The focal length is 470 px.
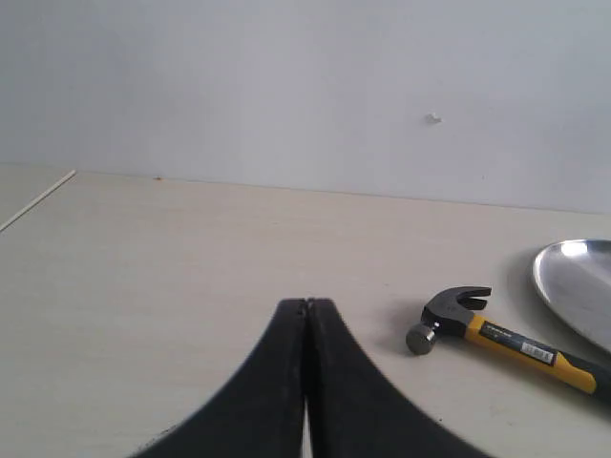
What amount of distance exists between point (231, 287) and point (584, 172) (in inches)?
21.00

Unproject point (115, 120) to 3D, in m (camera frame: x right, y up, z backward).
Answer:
(-0.265, 0.122, -0.665)

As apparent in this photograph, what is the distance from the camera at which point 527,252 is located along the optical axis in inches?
23.21

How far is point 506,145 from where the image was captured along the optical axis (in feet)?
2.18

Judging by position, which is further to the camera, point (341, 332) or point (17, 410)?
point (17, 410)

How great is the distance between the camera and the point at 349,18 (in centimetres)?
58.5

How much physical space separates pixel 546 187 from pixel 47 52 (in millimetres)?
716

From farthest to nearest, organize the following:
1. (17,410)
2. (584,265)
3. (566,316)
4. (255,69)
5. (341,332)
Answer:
1. (255,69)
2. (584,265)
3. (566,316)
4. (17,410)
5. (341,332)

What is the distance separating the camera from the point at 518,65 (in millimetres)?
616

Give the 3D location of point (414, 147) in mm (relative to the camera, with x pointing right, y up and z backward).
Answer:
(158, 86, -669)

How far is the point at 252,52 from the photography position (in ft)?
2.00

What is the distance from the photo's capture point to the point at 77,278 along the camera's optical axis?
47.6cm

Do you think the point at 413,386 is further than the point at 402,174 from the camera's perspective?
No

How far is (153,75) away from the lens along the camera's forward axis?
2.072 feet

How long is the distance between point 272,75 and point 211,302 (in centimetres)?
32.0

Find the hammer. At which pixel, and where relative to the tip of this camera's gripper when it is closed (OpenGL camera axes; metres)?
(496, 334), offset (0.165, -0.078, -0.290)

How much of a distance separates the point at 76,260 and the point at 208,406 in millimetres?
490

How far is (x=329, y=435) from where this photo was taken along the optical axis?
64mm
